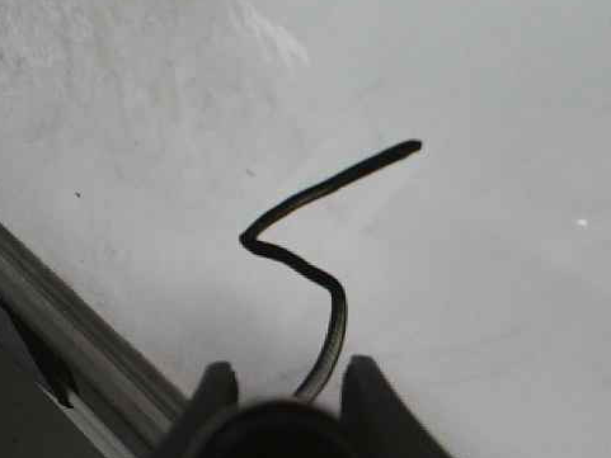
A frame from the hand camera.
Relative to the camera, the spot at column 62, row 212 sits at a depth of 20.7 centimeters.
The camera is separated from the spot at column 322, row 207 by 16.6 centimeters.
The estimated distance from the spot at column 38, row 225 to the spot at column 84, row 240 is 2.2 centimeters.
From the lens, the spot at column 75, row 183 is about 20.4 centimeters away.
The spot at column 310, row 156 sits 16.7 centimeters from the camera.
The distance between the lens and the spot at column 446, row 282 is 15.2 centimeters.
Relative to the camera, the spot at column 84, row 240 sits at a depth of 20.3 centimeters.
